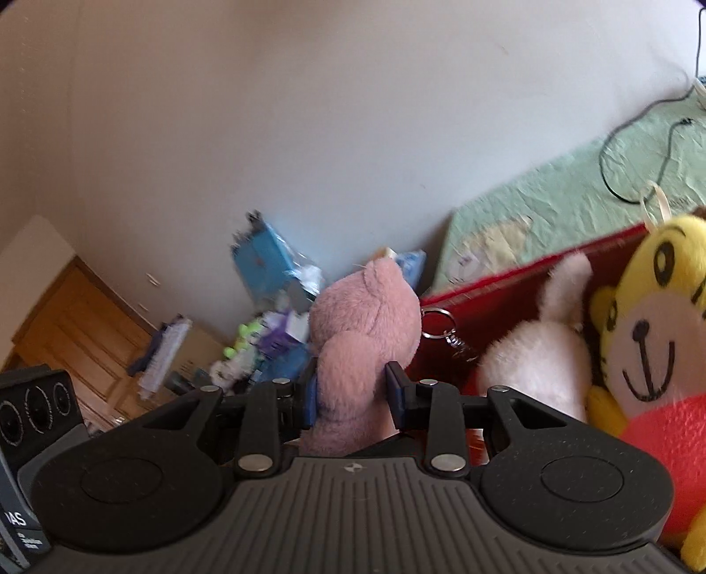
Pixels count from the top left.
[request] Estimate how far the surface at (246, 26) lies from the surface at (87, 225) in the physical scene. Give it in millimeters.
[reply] 1623 millimeters
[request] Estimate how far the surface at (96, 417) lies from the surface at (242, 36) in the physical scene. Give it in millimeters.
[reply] 2568 millimeters
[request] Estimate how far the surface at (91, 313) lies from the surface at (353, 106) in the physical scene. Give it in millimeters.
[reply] 2524 millimeters
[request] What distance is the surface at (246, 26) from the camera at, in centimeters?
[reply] 47.6 centimeters
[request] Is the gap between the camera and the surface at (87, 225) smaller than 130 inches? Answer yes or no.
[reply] yes
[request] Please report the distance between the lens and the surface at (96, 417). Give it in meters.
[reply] 1.728 meters
